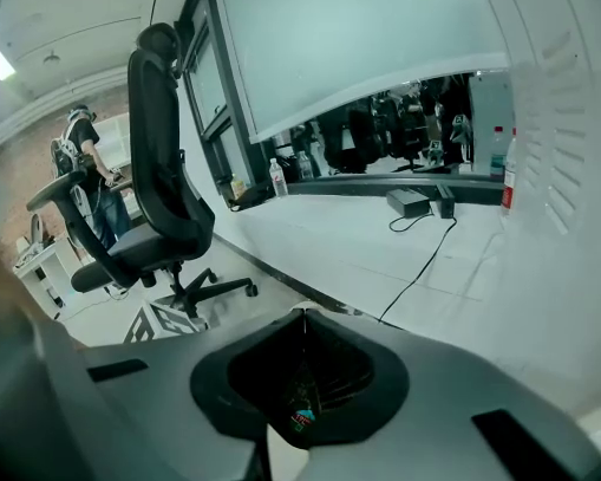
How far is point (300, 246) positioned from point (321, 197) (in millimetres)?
288

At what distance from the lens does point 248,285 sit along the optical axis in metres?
0.919

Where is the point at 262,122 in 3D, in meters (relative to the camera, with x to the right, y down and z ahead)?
(-0.246, -0.744, 0.977)

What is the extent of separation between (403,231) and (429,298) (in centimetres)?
17.2

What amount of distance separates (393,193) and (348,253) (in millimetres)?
232

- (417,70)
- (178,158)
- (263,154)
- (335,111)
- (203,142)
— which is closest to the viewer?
(417,70)

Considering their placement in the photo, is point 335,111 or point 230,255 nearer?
point 335,111

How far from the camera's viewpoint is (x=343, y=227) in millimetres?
493

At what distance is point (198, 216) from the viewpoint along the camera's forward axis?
0.605 metres

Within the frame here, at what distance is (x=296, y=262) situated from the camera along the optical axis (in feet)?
2.392

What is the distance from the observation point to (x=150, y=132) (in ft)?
1.282

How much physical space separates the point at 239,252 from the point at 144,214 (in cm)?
93.4

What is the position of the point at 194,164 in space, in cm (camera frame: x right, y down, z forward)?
(-114.7, -78.7, 164.8)

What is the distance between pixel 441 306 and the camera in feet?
1.111

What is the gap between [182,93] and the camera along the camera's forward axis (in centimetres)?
132.0

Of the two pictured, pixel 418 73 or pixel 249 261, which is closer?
pixel 418 73

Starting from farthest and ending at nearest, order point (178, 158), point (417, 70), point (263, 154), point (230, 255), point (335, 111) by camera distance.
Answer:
point (230, 255) > point (263, 154) > point (335, 111) > point (178, 158) > point (417, 70)

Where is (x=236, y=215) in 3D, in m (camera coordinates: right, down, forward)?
(-0.373, -0.141, 1.001)

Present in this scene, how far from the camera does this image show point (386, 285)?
43.5 cm

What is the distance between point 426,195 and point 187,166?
2065 millimetres

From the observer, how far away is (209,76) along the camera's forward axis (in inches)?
42.12

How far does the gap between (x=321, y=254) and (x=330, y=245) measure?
65mm

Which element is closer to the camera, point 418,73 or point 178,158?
point 418,73
